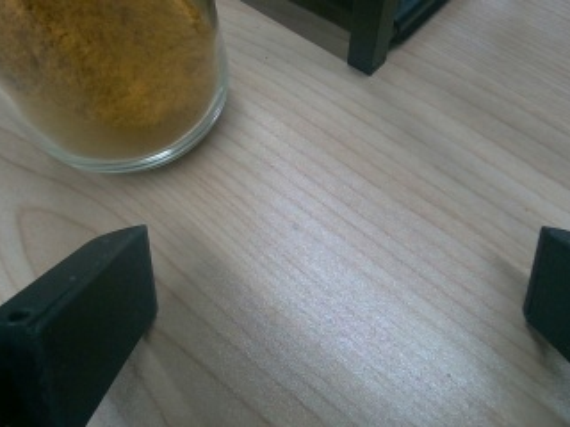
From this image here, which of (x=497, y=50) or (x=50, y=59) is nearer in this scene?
(x=50, y=59)

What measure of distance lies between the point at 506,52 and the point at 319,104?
39mm

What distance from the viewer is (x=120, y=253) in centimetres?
4.3

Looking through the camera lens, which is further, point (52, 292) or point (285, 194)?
point (285, 194)

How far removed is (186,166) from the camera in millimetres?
64

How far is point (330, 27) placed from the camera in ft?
0.253

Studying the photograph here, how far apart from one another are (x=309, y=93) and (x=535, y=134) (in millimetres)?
40

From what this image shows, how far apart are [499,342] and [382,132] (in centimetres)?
3.6

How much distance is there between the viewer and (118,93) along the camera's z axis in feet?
0.165

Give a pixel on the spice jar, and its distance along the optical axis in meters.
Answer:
(97, 80), 0.048 meters

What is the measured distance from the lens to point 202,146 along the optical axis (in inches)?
2.58

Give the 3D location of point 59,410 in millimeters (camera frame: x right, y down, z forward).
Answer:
(-20, 17, 35)

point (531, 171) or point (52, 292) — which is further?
point (531, 171)

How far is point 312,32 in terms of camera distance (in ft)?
0.252

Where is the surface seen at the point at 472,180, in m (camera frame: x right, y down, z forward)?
(0.030, -0.005, 0.060)

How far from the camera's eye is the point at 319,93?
7.0 centimetres

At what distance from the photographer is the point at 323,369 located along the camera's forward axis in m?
0.049

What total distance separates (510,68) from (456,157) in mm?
24
